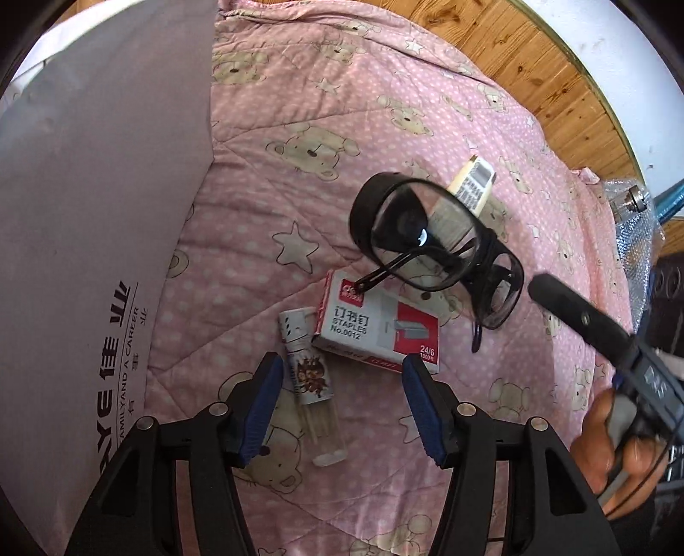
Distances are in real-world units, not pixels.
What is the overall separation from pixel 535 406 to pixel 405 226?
7.99 inches

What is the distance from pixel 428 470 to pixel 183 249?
0.195 m

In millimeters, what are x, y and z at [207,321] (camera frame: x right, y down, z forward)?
(-66, 16, 116)

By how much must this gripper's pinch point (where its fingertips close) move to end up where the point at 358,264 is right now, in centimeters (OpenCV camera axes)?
(1.0, -5.0, 2.4)

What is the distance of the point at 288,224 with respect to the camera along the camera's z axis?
14.5 centimetres

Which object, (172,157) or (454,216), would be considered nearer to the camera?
(172,157)

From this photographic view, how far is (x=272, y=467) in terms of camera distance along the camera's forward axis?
105 millimetres

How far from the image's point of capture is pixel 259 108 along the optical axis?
164 mm

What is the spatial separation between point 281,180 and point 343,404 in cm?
13.6

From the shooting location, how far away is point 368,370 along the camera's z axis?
0.442 feet

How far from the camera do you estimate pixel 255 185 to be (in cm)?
14.5

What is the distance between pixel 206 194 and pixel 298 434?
14.3cm

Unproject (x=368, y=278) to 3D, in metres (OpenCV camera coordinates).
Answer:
(0.013, -0.006, 0.127)

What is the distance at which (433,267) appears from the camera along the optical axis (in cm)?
13.4

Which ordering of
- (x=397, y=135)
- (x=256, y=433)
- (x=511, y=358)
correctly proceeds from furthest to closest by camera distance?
(x=397, y=135), (x=511, y=358), (x=256, y=433)

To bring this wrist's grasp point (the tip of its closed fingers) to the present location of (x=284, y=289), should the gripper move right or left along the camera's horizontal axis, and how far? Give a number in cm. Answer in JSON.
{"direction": "left", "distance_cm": 3.0}

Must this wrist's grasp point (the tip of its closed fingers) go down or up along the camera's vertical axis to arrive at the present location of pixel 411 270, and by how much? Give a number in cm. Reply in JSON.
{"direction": "up", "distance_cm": 4.5}

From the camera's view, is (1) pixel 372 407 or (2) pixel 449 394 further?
(1) pixel 372 407

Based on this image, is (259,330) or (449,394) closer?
(449,394)

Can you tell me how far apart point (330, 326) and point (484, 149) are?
0.995 ft

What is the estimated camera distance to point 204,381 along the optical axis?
10.7cm

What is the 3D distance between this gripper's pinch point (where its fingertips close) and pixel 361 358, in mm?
12

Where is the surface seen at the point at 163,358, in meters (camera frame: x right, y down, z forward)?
(-0.089, 0.034, 0.105)

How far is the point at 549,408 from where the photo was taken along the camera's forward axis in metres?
0.179

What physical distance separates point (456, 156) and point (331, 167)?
0.150 metres

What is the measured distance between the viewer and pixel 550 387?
0.186m

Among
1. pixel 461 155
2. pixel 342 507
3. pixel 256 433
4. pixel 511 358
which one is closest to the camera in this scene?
pixel 256 433
